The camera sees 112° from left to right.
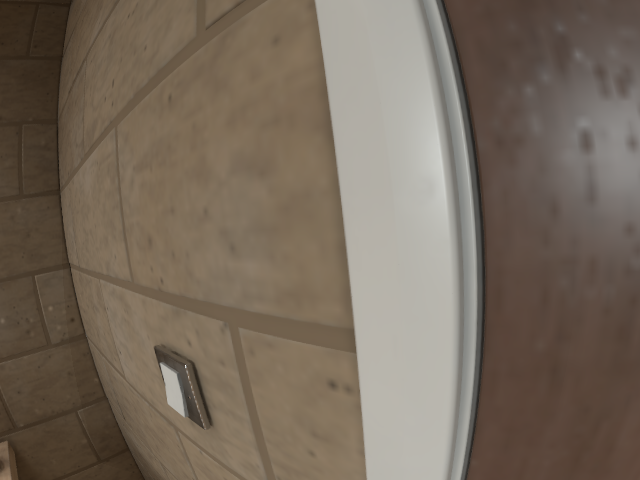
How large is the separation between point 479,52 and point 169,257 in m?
0.30

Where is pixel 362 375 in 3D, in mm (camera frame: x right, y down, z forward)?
(21, 68, 154)

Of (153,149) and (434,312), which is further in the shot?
(153,149)

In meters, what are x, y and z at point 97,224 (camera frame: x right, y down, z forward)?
(-0.379, -0.026, 0.470)

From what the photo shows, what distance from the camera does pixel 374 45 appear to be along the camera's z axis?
12.2 centimetres

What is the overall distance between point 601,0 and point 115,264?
0.57m

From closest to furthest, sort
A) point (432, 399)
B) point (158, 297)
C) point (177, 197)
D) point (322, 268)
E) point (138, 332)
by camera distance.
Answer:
point (432, 399) → point (322, 268) → point (177, 197) → point (158, 297) → point (138, 332)

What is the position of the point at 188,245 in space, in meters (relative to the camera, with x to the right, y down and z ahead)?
(-0.113, 0.005, 0.267)

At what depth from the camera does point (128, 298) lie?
411 millimetres

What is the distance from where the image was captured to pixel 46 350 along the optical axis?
0.70 m

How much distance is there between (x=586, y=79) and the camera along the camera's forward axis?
0.279 feet

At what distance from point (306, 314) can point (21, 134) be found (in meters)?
1.05

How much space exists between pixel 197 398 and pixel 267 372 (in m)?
0.13

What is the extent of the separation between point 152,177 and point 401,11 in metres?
0.28

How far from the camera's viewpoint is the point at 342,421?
0.19m

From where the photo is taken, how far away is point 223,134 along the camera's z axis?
21.5 cm

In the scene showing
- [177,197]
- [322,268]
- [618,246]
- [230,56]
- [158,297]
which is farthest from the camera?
[158,297]

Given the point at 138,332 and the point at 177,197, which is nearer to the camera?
the point at 177,197

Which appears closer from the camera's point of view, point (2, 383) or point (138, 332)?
point (138, 332)

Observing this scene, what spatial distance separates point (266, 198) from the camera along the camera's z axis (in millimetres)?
198

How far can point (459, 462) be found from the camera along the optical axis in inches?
5.50

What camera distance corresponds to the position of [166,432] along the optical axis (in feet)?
1.47

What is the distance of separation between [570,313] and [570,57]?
0.334 feet
